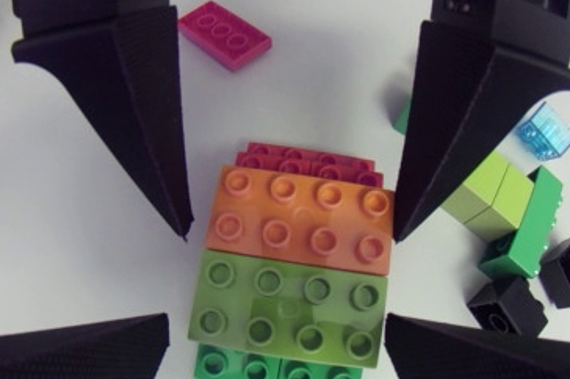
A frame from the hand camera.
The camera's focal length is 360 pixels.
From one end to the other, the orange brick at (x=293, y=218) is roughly 2.4 inches.
